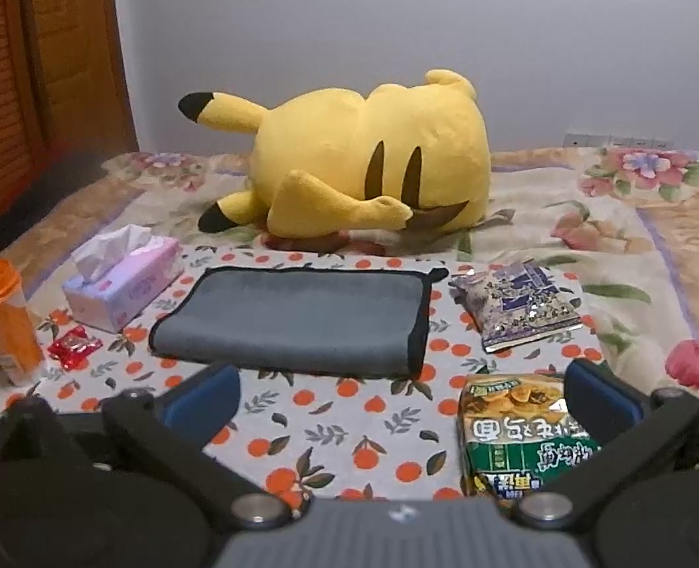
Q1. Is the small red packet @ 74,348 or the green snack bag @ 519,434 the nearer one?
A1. green snack bag

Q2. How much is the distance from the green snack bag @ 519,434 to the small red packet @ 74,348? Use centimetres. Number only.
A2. 49.8

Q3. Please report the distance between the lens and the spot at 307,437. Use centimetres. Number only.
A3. 41.8

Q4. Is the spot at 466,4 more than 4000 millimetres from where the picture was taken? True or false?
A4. False

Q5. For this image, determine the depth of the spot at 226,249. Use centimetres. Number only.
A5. 73.6

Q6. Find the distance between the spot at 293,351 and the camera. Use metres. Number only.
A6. 0.490

